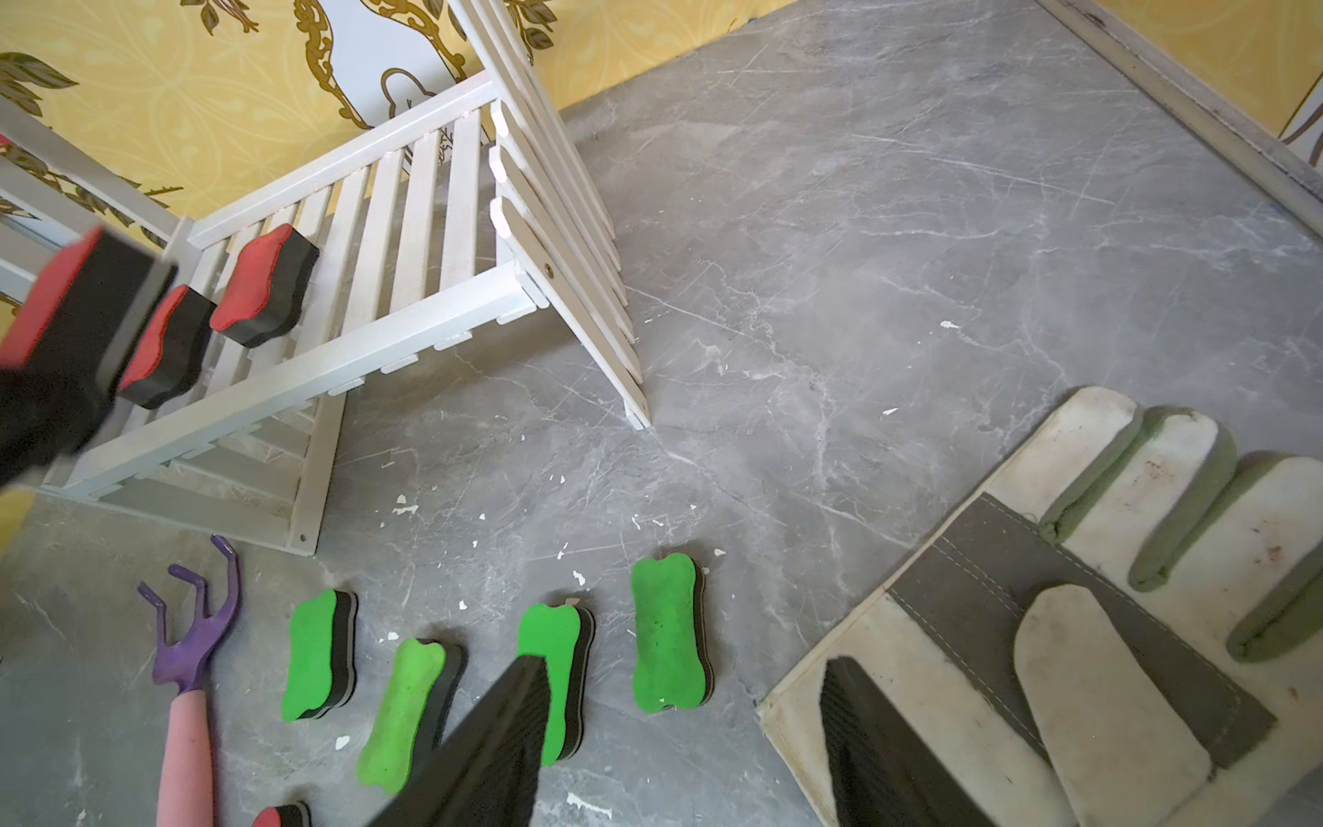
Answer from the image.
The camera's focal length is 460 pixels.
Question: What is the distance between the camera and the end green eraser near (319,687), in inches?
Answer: about 11.5in

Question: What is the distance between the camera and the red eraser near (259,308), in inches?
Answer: about 9.8in

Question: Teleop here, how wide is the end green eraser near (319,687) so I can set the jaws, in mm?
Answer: about 41mm

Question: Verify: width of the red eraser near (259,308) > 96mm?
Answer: nope

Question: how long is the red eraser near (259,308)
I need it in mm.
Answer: about 71mm

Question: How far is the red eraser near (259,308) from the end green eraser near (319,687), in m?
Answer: about 0.217m

